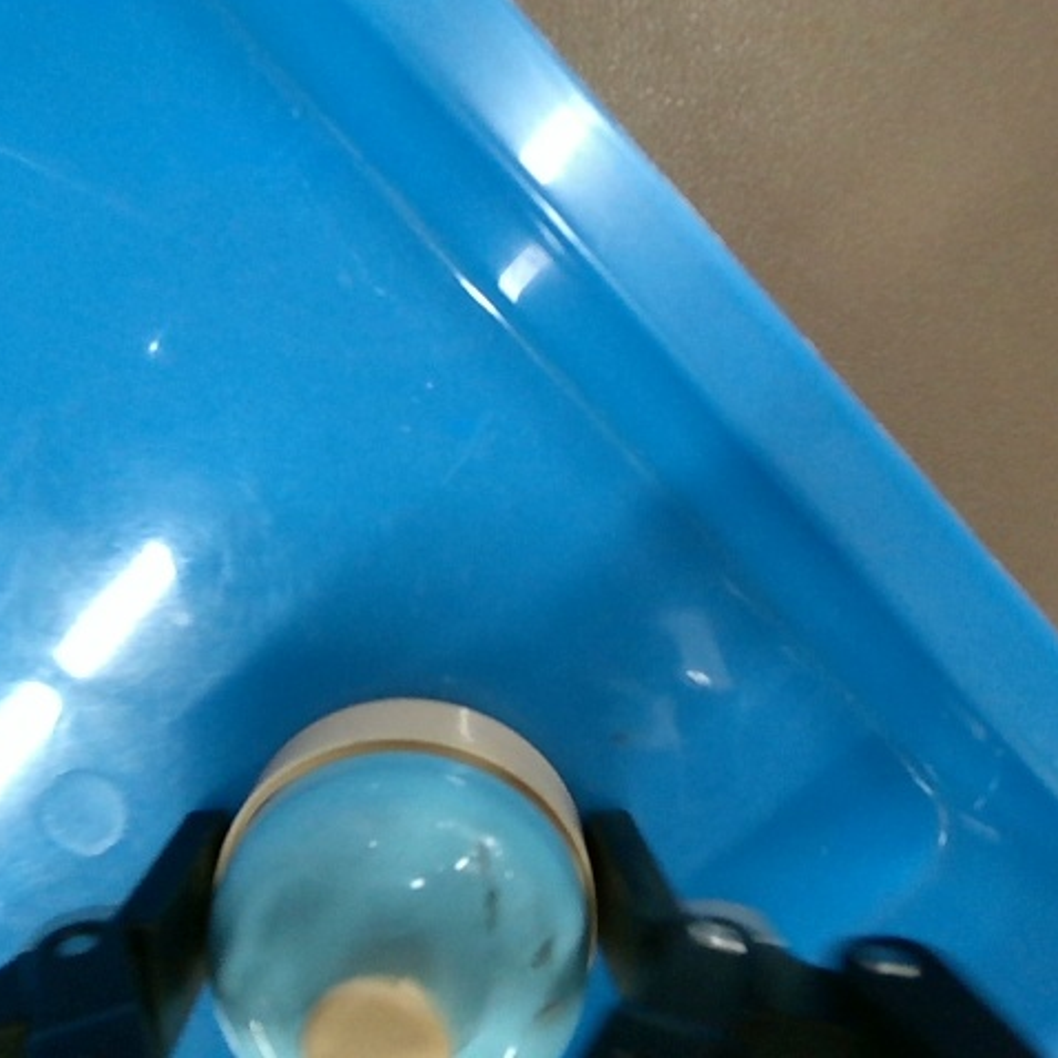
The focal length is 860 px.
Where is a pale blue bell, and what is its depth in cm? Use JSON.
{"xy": [399, 870], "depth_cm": 11.7}
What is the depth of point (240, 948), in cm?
12.0
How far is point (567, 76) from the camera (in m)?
0.101
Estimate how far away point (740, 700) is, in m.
0.145
